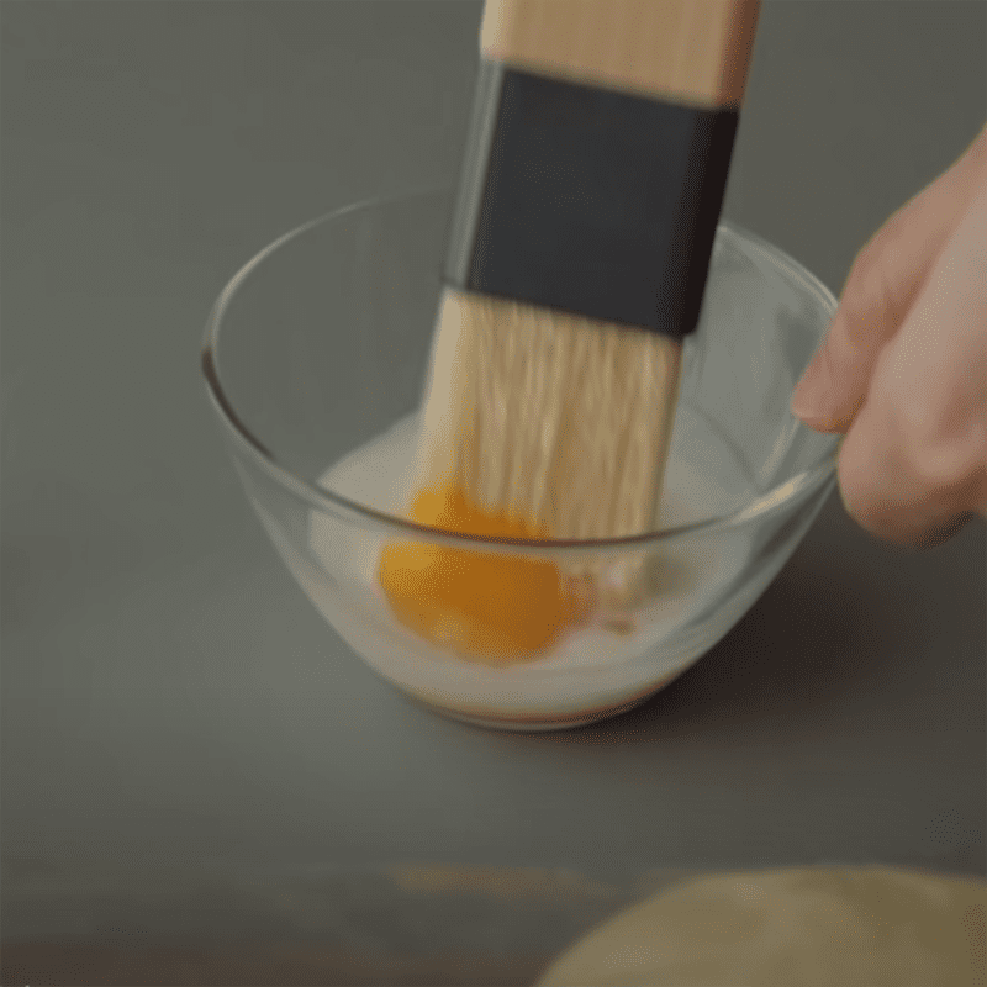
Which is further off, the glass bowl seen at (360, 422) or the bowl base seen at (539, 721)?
The glass bowl
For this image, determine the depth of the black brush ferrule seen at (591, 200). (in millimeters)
345 mm
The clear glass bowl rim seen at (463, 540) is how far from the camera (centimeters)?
33.2 cm
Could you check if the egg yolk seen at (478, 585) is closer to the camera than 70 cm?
Yes
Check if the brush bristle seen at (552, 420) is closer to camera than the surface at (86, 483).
Yes
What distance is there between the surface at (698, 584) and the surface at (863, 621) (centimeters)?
5.7 cm
